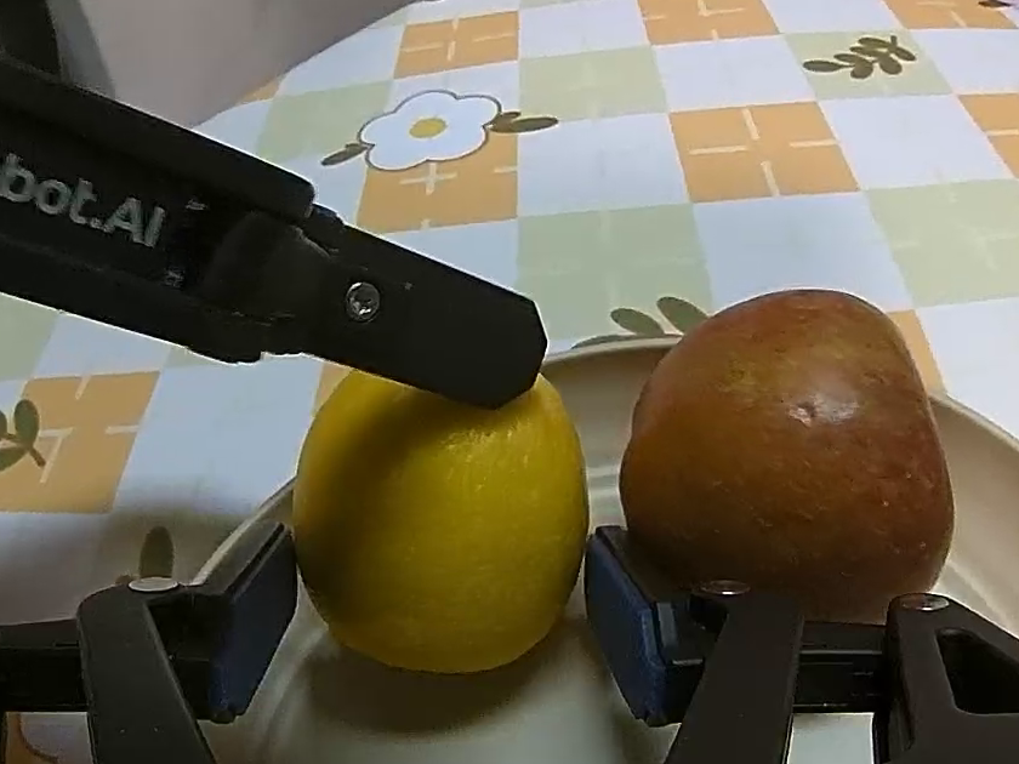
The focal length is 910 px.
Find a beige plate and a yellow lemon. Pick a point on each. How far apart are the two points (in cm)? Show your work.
Beige plate: at (332, 719), depth ≈ 17.1 cm
Yellow lemon: at (439, 517), depth ≈ 12.8 cm
Gap in the image plane ≈ 5.6 cm
Depth gap = 17.1 − 12.8 = 4.3 cm
Total distance = √(gap in the image plane² + depth gap²) = √(5.6² + 4.3²) = 7.1 cm
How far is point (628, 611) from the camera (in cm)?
11.1
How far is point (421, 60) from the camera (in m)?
0.384
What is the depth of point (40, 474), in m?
0.252
